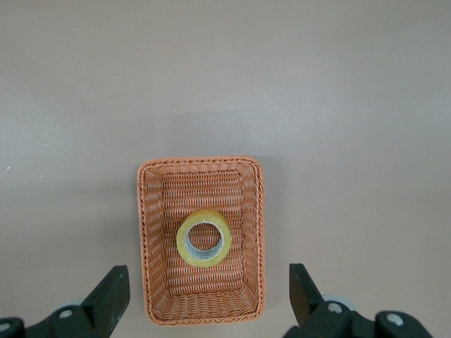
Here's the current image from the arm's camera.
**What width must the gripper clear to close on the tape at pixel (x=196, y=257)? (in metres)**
The tape at pixel (x=196, y=257): about 0.108 metres.

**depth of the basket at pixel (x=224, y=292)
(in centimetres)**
I'd say 59.9 centimetres.

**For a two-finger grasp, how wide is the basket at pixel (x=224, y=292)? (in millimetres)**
Maybe 240 millimetres.

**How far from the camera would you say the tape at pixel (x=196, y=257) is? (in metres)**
Estimated at 0.561 metres.

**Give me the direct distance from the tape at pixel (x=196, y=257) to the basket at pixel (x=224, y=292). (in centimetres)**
It comes to 11.4 centimetres.

